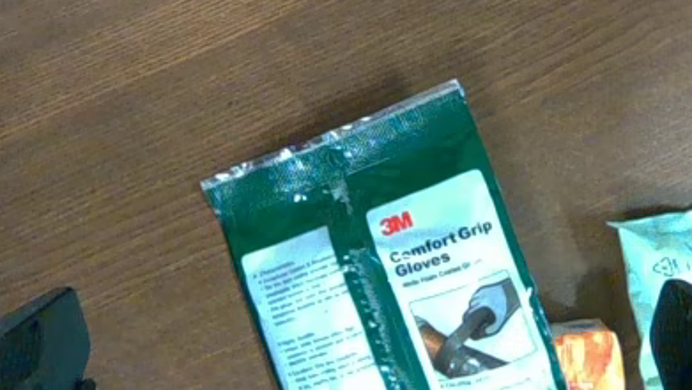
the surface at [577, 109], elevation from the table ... 0 inches.
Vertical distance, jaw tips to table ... 8 inches.
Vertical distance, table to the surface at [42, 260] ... 0 inches.
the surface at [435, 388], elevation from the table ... 1 inch.
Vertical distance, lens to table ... 12 inches.
